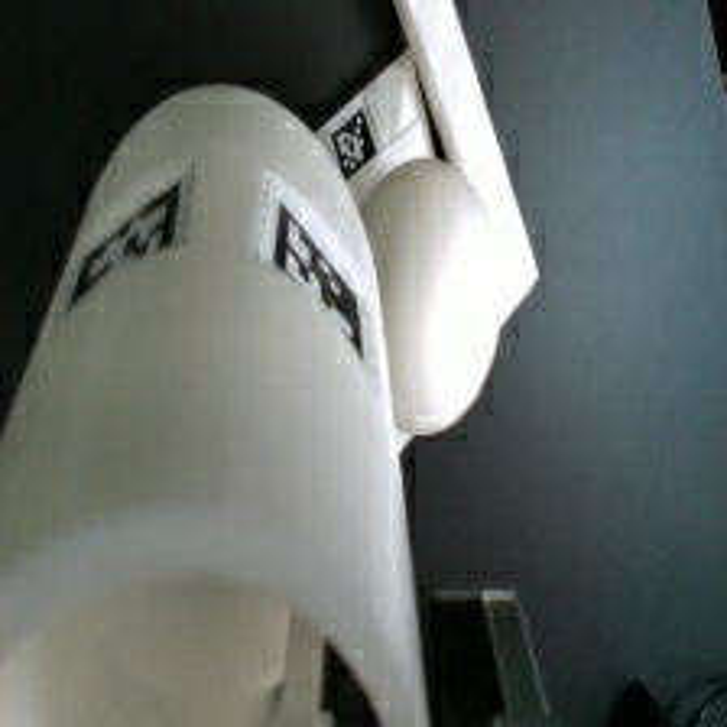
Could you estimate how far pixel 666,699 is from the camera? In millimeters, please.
406 millimeters
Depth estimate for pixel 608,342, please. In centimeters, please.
34.9 centimeters
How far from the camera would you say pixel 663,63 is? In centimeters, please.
32.5 centimeters
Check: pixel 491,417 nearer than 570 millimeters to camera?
yes
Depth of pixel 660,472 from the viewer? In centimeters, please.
37.2 centimeters
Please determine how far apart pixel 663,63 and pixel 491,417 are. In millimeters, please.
165 millimeters
